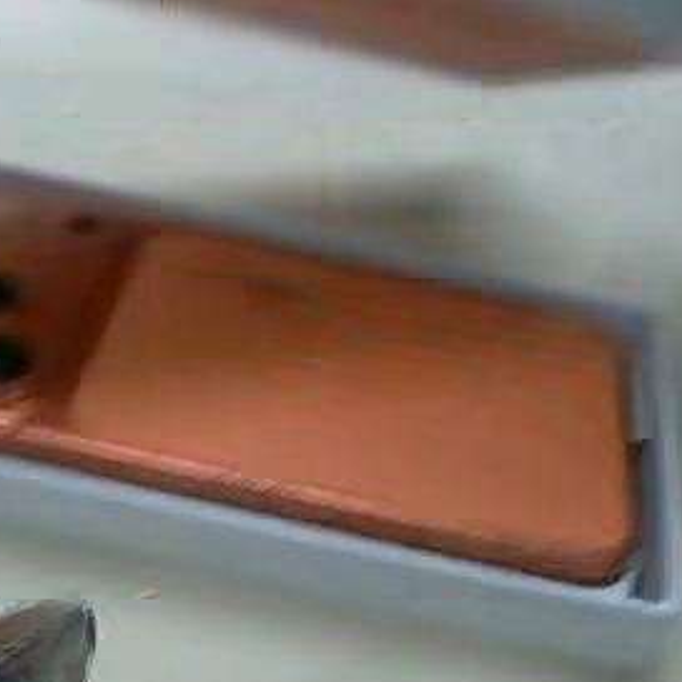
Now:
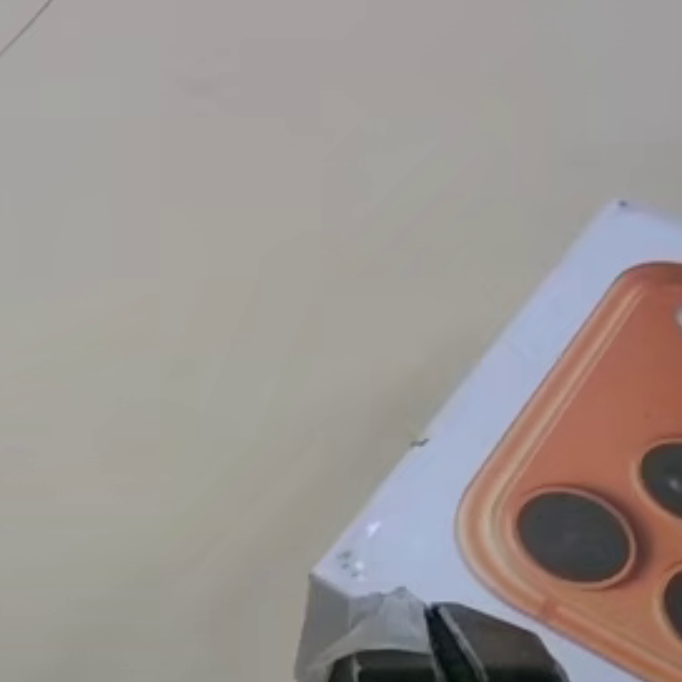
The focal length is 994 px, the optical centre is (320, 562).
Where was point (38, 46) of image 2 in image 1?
out of view
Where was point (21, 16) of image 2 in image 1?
out of view
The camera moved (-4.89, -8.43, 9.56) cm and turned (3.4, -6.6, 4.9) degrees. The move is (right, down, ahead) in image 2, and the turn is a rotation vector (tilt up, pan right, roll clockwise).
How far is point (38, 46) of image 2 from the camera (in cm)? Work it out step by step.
In image 1: out of view, so can't triangulate
Depth by eye ≈ 27.0 cm
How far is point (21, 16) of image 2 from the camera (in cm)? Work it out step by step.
In image 1: out of view, so can't triangulate
Depth by eye ≈ 28.0 cm
